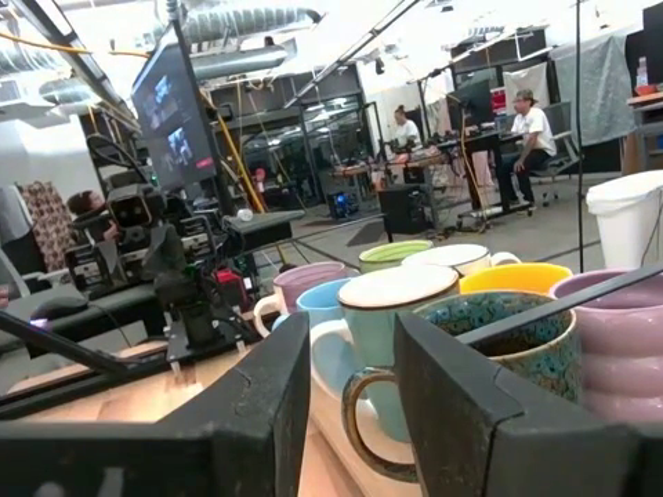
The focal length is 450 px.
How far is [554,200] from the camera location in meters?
4.95

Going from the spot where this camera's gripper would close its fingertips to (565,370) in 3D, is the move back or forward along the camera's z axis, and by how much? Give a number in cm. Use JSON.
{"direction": "forward", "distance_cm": 12.7}

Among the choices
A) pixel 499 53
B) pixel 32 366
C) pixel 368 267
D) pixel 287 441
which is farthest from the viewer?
pixel 499 53

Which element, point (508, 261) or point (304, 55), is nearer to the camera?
point (508, 261)

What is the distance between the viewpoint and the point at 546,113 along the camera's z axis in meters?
4.44

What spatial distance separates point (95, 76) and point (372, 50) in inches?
117.54

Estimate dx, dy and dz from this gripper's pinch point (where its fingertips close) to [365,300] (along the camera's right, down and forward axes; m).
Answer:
(0.019, 0.020, 0.231)

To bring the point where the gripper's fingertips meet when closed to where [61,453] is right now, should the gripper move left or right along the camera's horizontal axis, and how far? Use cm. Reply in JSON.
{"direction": "left", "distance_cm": 2.8}

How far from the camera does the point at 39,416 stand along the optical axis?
64.2 cm

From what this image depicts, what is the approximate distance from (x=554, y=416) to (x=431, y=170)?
4701mm

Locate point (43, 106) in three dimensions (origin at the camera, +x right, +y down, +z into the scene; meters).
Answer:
(-3.001, -1.477, 4.554)

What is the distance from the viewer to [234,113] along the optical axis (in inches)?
204.02

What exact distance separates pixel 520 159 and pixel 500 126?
0.40 metres

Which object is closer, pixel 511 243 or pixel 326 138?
pixel 511 243

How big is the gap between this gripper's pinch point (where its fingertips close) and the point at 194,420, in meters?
0.06

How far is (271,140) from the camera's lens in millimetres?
5188

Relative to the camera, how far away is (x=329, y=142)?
5.28 metres

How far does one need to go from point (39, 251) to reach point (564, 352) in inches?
163.72

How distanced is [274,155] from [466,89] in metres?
2.16

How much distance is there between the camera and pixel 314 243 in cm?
437.6

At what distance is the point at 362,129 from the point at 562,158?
2127 mm

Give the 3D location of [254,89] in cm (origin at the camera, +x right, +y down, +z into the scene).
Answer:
(-90.3, -187.2, 526.1)

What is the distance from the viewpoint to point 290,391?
7.3cm

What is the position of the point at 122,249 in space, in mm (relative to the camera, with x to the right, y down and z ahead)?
(-279, 1, 588)

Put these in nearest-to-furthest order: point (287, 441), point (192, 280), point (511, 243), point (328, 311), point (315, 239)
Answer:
point (287, 441) → point (328, 311) → point (192, 280) → point (511, 243) → point (315, 239)

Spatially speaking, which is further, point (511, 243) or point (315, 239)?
point (315, 239)

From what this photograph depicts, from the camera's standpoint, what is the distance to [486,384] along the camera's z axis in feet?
0.23
